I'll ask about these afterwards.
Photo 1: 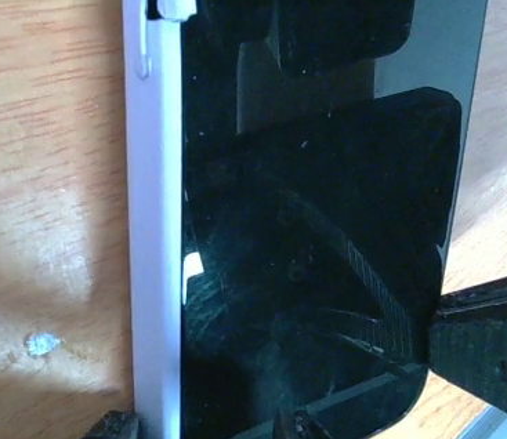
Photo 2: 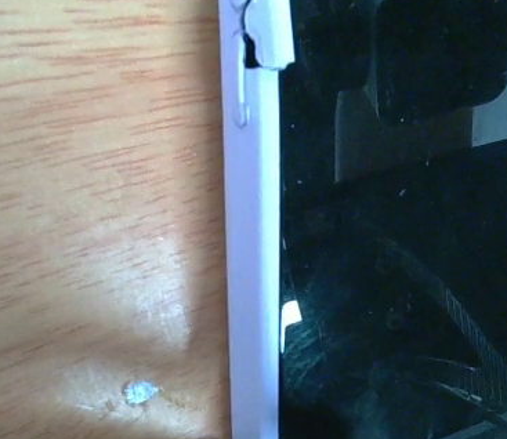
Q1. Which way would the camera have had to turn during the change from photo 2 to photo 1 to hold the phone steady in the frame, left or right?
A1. left

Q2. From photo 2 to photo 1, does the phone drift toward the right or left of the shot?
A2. left

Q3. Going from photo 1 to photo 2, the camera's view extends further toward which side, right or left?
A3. left

